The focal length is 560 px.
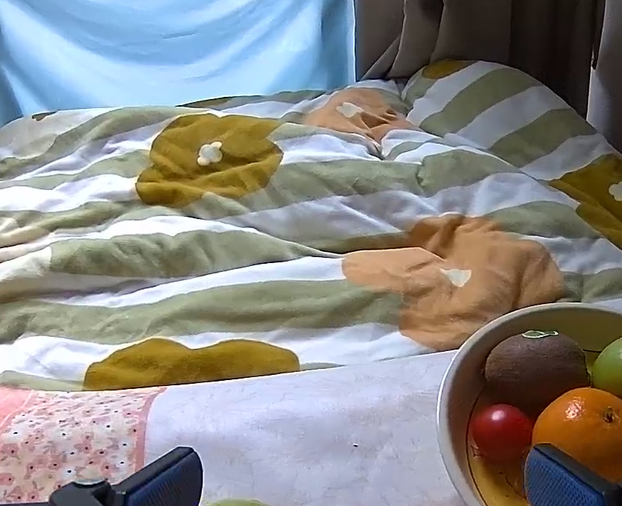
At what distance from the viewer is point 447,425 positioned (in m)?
0.269

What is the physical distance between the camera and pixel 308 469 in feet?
0.959

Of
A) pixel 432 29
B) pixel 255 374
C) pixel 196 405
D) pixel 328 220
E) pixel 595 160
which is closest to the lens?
pixel 196 405

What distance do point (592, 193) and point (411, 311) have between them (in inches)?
17.23

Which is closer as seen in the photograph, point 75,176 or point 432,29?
point 75,176

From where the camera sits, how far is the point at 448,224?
77.9 centimetres

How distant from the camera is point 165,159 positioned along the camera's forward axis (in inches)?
37.27

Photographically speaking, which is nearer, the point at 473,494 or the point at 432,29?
the point at 473,494

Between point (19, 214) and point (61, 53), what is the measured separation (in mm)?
658

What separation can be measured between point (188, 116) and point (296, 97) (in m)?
0.309

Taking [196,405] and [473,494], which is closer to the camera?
[473,494]

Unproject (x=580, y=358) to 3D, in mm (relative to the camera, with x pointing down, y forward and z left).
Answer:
(57, 287, -154)

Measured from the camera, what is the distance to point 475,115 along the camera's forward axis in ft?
3.423

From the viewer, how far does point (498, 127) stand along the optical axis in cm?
101.0

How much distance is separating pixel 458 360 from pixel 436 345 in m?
0.301

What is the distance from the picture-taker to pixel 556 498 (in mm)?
111

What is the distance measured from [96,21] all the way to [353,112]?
2.467 ft

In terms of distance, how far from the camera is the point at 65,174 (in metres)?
0.977

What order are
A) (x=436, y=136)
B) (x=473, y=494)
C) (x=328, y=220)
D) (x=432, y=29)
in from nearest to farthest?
(x=473, y=494) → (x=328, y=220) → (x=436, y=136) → (x=432, y=29)

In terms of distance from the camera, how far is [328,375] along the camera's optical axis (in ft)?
1.195

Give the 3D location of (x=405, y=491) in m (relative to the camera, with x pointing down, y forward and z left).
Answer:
(0.127, 0.275, -0.050)

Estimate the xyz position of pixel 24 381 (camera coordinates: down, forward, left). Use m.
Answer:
(0.146, 0.610, 0.358)

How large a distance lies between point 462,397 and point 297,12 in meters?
1.287
